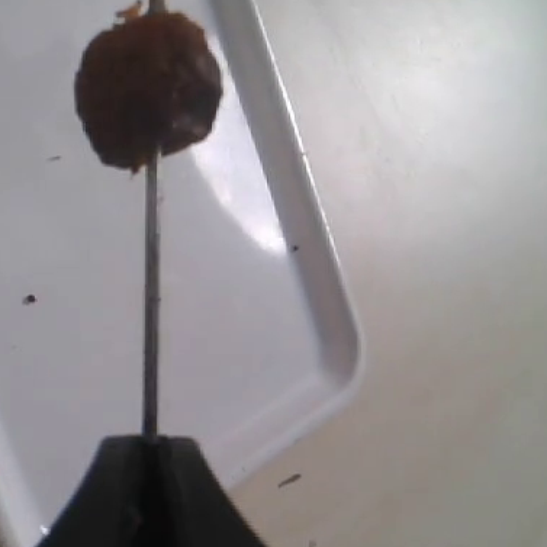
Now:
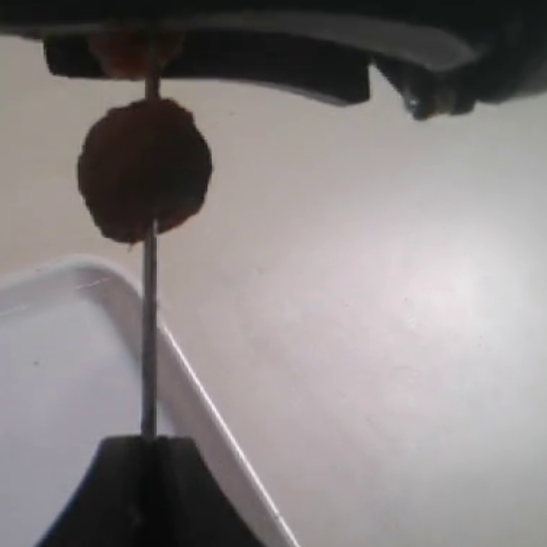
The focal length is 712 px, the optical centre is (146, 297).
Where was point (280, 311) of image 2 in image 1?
out of view
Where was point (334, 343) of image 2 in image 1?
[383, 13]
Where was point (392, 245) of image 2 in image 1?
out of view
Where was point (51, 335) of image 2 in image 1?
out of view
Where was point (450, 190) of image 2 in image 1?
out of view
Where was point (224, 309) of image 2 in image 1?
out of view
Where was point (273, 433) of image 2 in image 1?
[312, 83]
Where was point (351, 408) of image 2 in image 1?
[383, 80]
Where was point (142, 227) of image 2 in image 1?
moved
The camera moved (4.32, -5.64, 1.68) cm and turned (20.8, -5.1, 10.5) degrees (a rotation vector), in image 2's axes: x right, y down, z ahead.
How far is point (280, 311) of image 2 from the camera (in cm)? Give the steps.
Match in image 1: out of view, so can't triangulate
Estimated depth ≈ 38.7 cm
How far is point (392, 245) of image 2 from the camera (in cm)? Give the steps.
Match in image 1: out of view, so can't triangulate
Estimated depth ≈ 45.8 cm
